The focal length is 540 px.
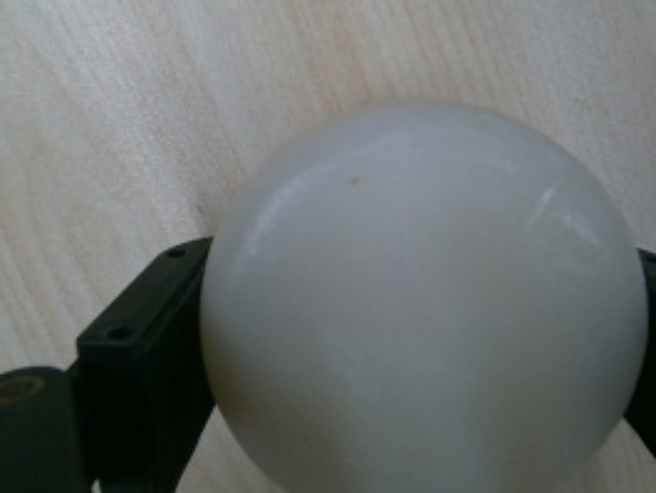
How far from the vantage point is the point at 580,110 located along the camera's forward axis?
0.10 m

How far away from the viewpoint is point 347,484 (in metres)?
0.07

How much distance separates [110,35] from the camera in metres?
0.10

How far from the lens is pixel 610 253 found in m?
0.07

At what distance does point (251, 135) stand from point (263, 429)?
55 mm

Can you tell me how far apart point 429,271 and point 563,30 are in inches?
2.39

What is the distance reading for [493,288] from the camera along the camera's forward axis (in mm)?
67

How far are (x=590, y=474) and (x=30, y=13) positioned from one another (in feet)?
0.48

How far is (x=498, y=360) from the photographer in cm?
6.9

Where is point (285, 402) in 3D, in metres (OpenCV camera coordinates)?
(-0.006, 0.021, 0.074)

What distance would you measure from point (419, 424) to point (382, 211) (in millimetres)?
29

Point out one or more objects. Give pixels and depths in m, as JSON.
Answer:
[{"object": "smooth white ball", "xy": [424, 315], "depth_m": 0.068}]

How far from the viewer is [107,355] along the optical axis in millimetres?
67

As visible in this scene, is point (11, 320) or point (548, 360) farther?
point (11, 320)

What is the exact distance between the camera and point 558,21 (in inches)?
3.79

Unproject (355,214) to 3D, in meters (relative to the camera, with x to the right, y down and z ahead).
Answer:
(0.004, -0.004, 0.068)

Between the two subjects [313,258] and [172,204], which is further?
[172,204]
